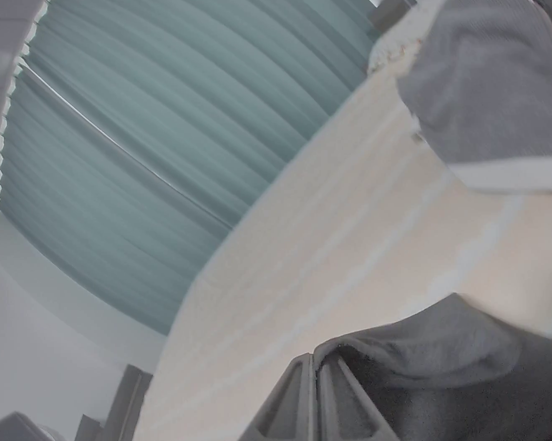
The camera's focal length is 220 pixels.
Depth to the spot at pixel (353, 52), please. Give it in metres.
Answer: 1.097 m
farther from camera: the spot at pixel (305, 161) or the spot at pixel (460, 315)?
Answer: the spot at pixel (305, 161)
From the camera's point of view, is the spot at pixel (280, 206) or the spot at pixel (296, 96) farther away?
Answer: the spot at pixel (296, 96)
i need the depth for the spot at pixel (508, 236)
Give it in metres.
Answer: 0.092 m
If you measured straight from the spot at pixel (185, 217) to the spot at pixel (296, 96) with a ruler, what would you get (metres)?
Answer: 1.105 m
Report the point-to-point distance between the spot at pixel (280, 206) and the spot at pixel (460, 315). Give it in metres.
Answer: 0.551 m
What's the range from the camera to the spot at pixel (185, 217) (metres)?
Answer: 1.550 m
